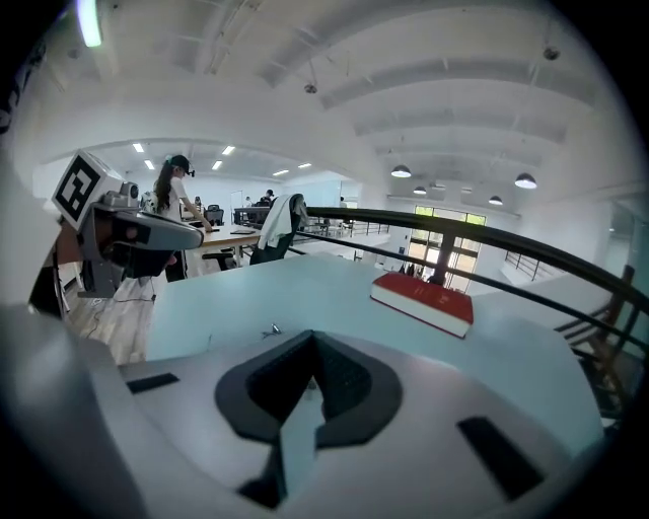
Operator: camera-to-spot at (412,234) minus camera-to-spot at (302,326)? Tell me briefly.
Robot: 494.8 centimeters behind.
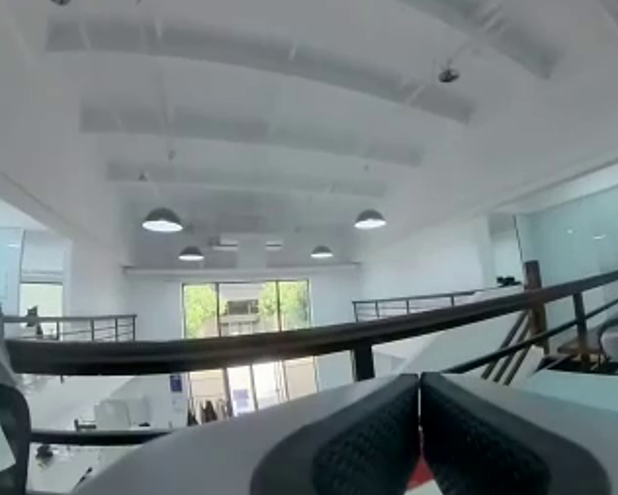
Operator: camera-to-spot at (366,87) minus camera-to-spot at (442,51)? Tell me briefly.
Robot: 59.9 centimeters behind.
